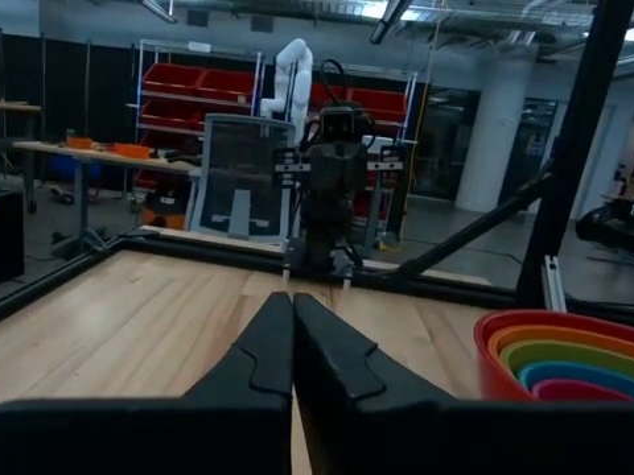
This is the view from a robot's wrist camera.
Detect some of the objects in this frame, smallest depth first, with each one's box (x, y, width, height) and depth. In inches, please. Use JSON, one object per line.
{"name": "gray mesh office chair", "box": [189, 113, 106, 130], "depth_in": 90.9}
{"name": "wooden workbench", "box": [13, 141, 185, 33], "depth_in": 112.7}
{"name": "red storage bin", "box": [140, 131, 58, 19], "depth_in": 146.0}
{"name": "red storage bin", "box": [197, 69, 57, 35], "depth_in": 147.5}
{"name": "red storage bin", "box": [140, 102, 62, 29], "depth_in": 148.8}
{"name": "red storage bin", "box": [143, 63, 62, 33], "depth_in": 148.8}

